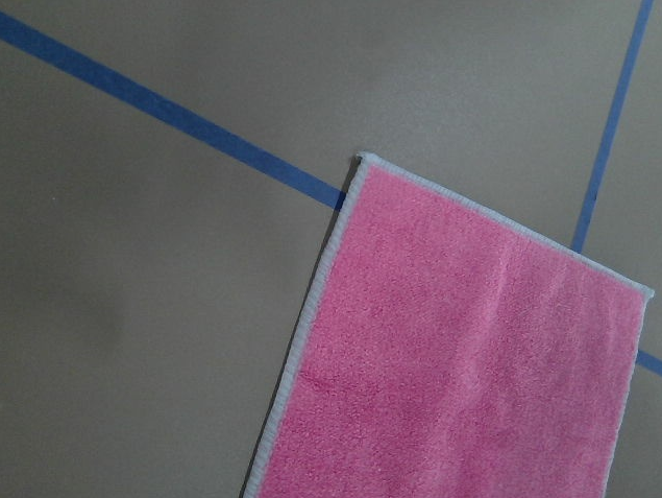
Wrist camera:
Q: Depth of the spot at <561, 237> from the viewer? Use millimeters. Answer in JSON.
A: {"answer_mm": 306}
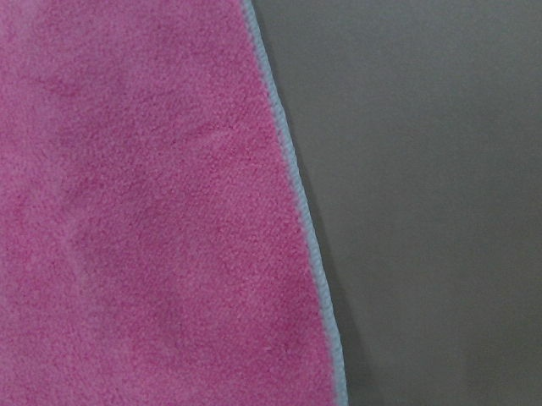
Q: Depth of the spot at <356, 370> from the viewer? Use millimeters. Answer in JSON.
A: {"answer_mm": 162}
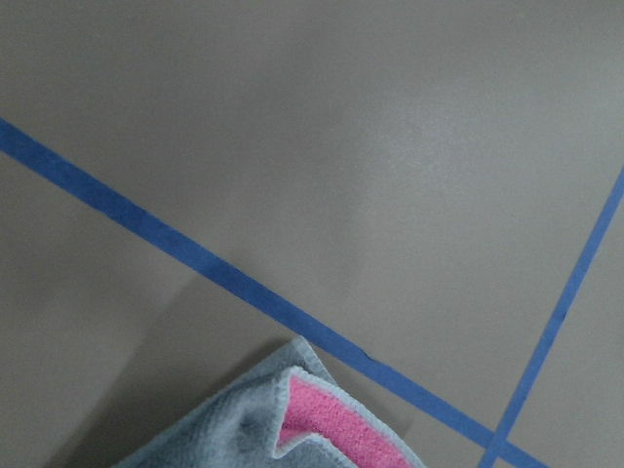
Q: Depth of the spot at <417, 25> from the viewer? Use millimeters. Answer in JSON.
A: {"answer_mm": 222}
